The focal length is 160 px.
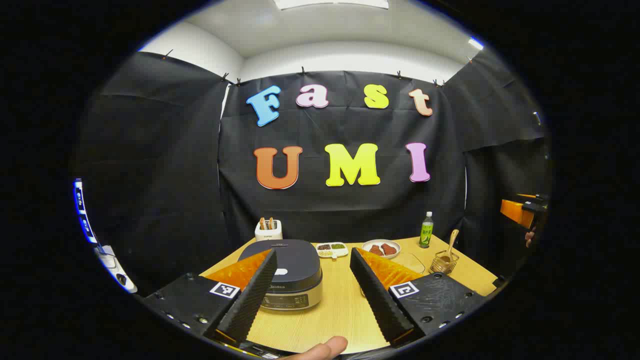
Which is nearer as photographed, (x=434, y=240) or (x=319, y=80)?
(x=434, y=240)

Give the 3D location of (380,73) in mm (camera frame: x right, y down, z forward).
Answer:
(494, -982, 911)

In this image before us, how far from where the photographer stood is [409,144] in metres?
0.873

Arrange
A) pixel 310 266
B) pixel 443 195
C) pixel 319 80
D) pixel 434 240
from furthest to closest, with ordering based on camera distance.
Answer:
pixel 319 80 > pixel 443 195 > pixel 434 240 > pixel 310 266

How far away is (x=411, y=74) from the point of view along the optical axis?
0.842m

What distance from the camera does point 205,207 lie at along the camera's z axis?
780mm

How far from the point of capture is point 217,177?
89.2 centimetres

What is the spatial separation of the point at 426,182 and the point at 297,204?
82.3cm

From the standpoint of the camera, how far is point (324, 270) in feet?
1.721

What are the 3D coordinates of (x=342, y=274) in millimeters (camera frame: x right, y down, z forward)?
(87, 384, 492)

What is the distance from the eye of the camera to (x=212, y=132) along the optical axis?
832 millimetres

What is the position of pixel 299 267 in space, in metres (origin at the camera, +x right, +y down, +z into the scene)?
(-0.041, 0.212, 0.301)

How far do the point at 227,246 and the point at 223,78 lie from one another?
4.642 feet

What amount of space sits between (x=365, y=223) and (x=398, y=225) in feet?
0.725

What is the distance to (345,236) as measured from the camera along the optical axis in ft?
2.976

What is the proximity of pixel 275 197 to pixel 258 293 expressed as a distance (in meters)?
0.861

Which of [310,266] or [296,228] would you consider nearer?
[310,266]

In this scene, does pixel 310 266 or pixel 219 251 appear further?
pixel 219 251

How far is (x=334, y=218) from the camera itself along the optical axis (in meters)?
0.909

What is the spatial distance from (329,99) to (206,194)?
1.048 meters

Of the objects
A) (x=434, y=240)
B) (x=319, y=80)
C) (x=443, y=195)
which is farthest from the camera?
(x=319, y=80)

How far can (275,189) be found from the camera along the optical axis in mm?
914

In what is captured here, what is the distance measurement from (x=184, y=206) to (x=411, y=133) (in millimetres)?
1466
